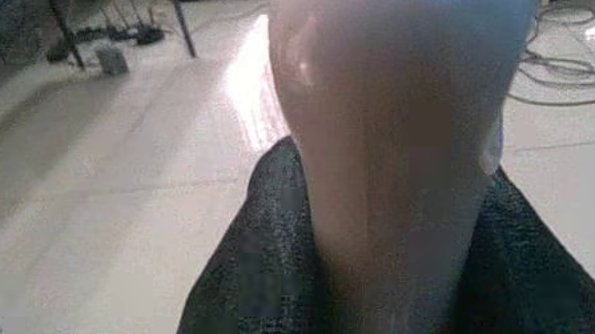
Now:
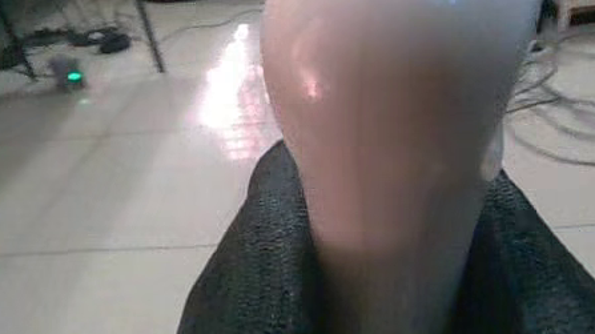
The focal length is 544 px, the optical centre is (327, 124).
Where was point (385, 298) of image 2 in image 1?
on the gripper
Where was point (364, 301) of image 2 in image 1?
on the gripper
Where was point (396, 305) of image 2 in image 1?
on the gripper
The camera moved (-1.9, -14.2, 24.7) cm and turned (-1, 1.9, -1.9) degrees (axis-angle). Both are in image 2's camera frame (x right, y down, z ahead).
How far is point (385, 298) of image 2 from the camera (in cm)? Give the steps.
In image 1: it moves with the camera, so can't triangulate
Depth by eye ≈ 6.5 cm
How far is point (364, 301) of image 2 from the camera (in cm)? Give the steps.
In image 1: it moves with the camera, so can't triangulate
Depth by eye ≈ 6.5 cm
